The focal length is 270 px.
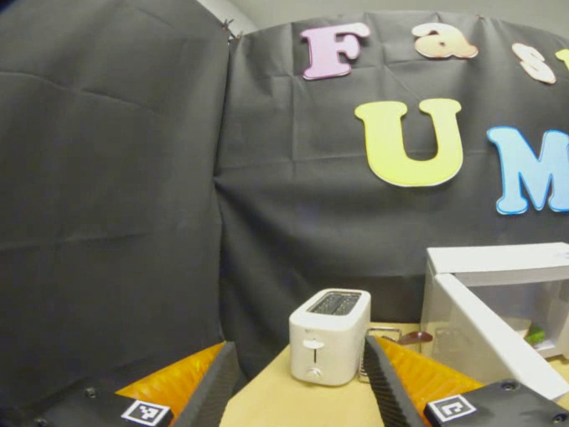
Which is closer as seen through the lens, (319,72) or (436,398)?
(436,398)

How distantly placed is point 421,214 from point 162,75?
0.98 metres

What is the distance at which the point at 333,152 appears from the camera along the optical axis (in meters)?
0.83

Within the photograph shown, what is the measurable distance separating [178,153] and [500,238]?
3.475 ft

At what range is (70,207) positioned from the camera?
480 millimetres

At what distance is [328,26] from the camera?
0.94 metres

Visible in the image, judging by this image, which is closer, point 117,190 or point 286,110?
point 117,190

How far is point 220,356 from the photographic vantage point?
4.78 inches

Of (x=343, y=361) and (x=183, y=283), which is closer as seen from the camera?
(x=343, y=361)

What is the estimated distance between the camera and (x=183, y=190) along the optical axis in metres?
0.80

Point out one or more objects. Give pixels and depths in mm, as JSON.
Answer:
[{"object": "white toaster", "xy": [328, 335], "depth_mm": 422}, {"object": "white microwave", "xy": [517, 259], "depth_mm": 377}]

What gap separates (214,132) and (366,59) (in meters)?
0.67

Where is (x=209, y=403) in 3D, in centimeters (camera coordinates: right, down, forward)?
(-3.3, 9.0, 8.2)

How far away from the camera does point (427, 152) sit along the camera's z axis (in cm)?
72.8

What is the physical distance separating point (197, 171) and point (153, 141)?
199 mm

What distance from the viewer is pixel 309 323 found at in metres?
0.44

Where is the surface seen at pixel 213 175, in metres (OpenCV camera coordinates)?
(-0.272, -0.164, 0.988)

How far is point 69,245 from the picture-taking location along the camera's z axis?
0.47 meters
